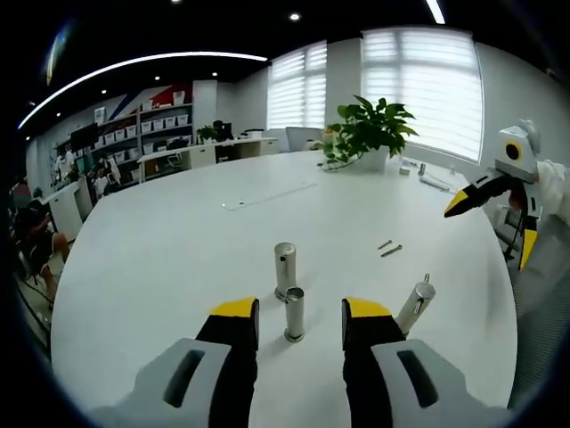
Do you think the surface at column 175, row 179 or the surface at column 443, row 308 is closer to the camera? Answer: The surface at column 443, row 308.
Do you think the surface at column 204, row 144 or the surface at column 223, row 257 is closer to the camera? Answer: The surface at column 223, row 257.
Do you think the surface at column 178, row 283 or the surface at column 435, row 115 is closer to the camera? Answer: The surface at column 178, row 283.
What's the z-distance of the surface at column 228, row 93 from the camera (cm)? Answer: Approximately 440.7 centimetres.
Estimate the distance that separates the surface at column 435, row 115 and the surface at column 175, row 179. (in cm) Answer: 256.8 centimetres
